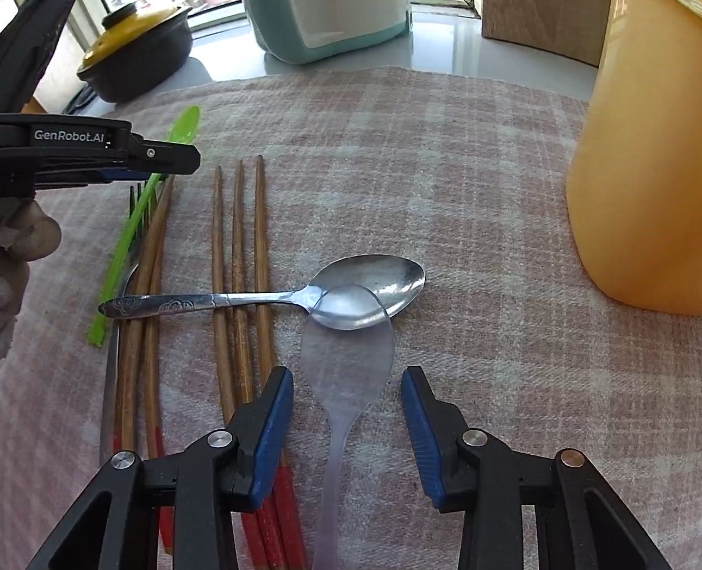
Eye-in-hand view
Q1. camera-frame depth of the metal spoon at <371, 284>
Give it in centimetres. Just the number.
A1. 13.3

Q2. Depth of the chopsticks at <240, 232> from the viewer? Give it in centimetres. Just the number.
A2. 16.7

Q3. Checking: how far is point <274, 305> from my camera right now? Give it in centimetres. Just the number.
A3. 14.7

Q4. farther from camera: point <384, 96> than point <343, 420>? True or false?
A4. True.

